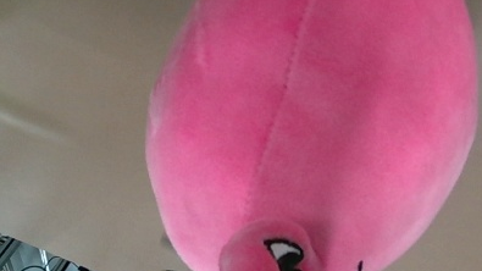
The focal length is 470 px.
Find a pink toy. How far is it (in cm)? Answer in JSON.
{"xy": [312, 109], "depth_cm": 14.6}
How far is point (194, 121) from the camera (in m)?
0.155
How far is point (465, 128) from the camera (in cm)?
16.9
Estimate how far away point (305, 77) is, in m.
0.148
